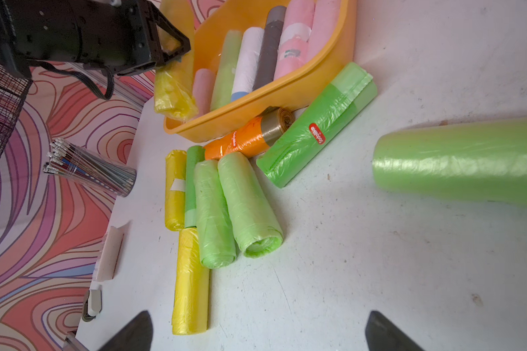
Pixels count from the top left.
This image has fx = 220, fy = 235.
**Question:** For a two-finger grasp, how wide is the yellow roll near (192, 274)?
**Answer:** It's about 44 millimeters across.

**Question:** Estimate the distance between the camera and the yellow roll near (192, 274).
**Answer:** About 311 millimeters from the camera.

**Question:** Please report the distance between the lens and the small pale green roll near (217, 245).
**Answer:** That's 286 millimeters.

